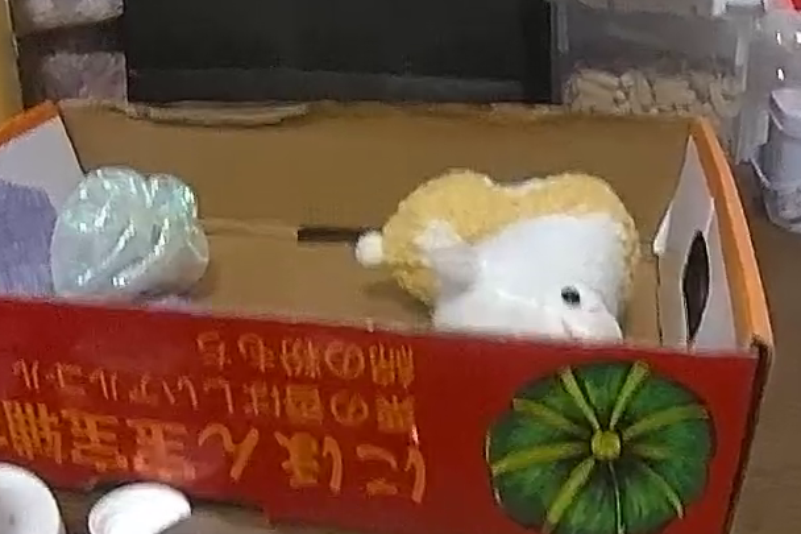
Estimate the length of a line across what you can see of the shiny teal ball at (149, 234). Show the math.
True size ≈ 6.5 cm
Endpoints: (53, 234), (206, 234)
Size in the image = 206 − 53 = 153 px
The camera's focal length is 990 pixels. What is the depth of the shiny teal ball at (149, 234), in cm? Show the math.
Depth = focal length × true size / size in the image = 990 × 6.5 / 153 = 42.1 cm
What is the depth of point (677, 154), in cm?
42.5
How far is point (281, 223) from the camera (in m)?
0.497
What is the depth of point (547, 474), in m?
0.254
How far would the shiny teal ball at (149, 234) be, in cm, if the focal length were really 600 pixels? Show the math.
Depth = focal length × true size / size in the image = 600 × 6.5 / 153 = 25.5 cm
